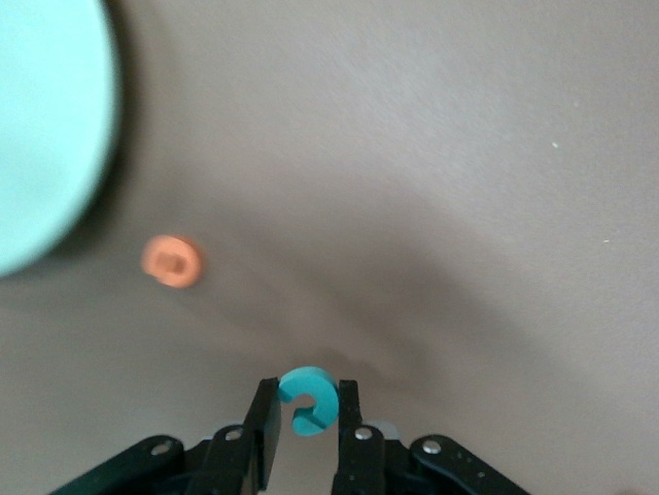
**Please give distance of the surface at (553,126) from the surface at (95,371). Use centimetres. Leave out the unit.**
26.5

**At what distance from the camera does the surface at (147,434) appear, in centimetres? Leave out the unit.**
22.7

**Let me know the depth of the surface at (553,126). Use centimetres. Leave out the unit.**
16.9

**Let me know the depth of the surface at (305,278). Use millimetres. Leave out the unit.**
197

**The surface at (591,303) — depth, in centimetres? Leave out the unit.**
18.0

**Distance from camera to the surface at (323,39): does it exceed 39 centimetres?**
no

